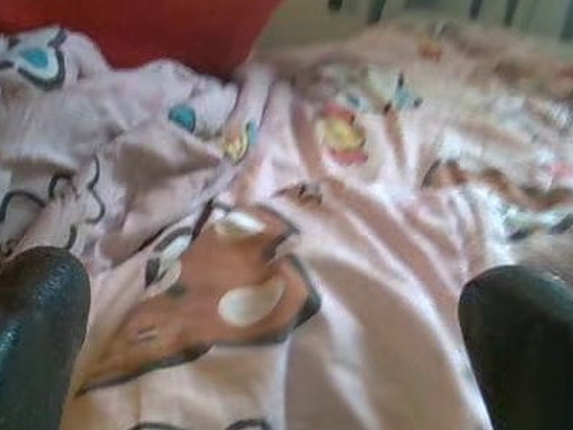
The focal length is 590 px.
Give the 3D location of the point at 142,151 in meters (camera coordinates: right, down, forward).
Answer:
(-0.120, -0.053, 0.469)

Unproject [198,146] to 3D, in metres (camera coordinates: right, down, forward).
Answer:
(-0.078, -0.059, 0.500)

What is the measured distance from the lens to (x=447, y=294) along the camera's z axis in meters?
0.423

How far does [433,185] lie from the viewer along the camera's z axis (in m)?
0.657

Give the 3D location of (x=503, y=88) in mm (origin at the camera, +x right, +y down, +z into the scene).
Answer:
(360, -211, 1009)

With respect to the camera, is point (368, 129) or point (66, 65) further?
point (368, 129)

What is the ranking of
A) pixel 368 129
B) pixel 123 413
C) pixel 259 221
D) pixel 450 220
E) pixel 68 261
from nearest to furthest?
pixel 68 261, pixel 123 413, pixel 259 221, pixel 450 220, pixel 368 129

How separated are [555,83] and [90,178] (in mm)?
906

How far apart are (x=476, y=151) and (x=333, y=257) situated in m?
0.441

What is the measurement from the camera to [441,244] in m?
0.468

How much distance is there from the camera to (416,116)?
82.0cm

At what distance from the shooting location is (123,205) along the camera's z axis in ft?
1.475

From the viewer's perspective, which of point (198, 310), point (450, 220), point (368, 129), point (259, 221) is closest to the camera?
point (198, 310)

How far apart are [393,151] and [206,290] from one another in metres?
0.415

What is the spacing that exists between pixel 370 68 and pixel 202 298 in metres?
0.663

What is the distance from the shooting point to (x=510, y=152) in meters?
0.771

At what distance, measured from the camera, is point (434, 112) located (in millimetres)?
851

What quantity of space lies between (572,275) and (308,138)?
319 millimetres

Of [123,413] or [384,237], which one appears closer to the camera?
[123,413]

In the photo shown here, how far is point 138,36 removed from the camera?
63.9cm

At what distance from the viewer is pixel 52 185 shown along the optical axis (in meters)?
0.432

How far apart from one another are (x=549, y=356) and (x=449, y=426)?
0.264m

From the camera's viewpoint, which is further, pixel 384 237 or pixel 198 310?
pixel 384 237
